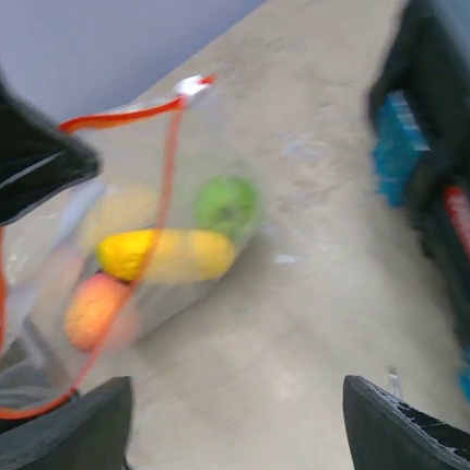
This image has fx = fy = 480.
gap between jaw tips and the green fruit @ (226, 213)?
30.5 cm

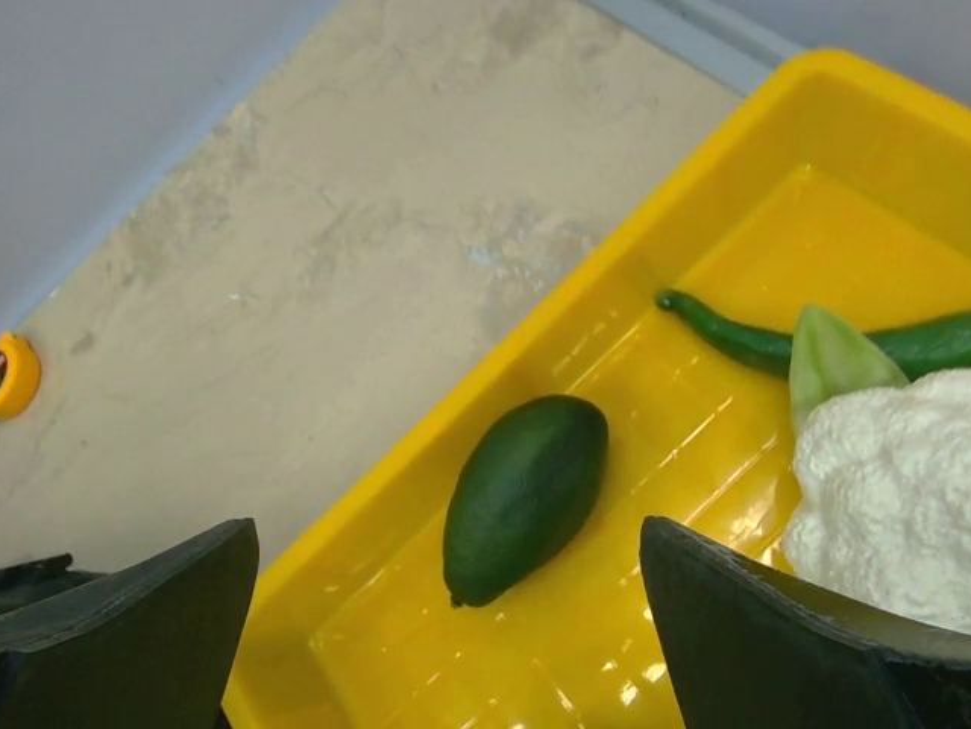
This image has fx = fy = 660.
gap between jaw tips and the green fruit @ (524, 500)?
11.9 cm

